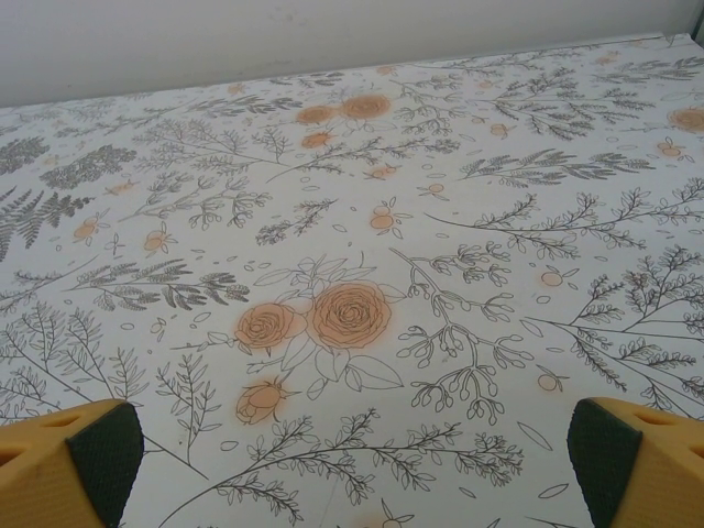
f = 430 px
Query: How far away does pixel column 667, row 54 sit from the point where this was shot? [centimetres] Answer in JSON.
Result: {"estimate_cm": 33.8}
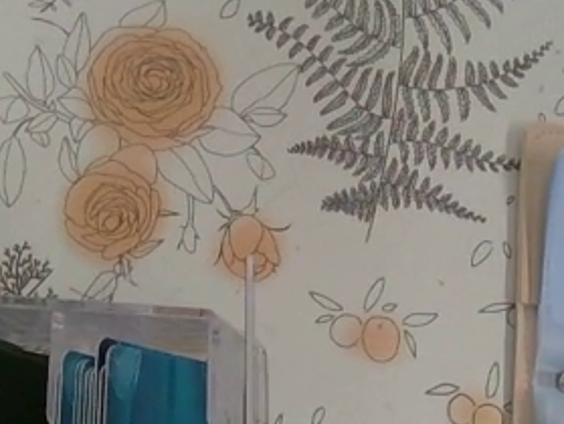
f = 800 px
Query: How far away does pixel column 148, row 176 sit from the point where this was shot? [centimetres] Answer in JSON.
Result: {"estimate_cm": 22.6}
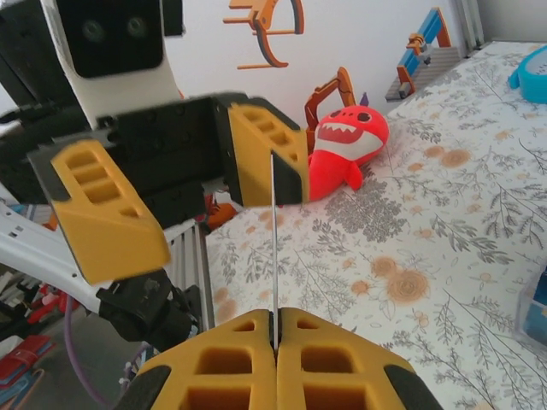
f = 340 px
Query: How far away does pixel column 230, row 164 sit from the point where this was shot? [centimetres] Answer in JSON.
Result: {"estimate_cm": 19.6}
